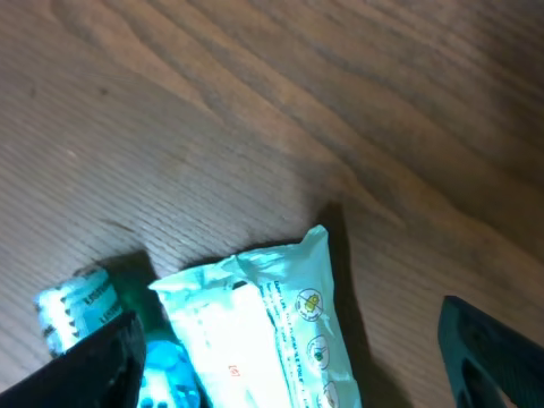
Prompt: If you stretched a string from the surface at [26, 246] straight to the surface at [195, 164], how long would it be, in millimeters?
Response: approx. 100 mm

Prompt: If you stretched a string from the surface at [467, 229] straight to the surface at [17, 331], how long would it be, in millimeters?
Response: approx. 236 mm

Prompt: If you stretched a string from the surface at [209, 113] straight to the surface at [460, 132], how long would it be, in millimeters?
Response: approx. 122 mm

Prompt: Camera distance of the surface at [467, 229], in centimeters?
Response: approx. 17 cm

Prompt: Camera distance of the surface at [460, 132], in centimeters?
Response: approx. 17 cm

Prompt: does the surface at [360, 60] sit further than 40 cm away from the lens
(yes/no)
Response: no

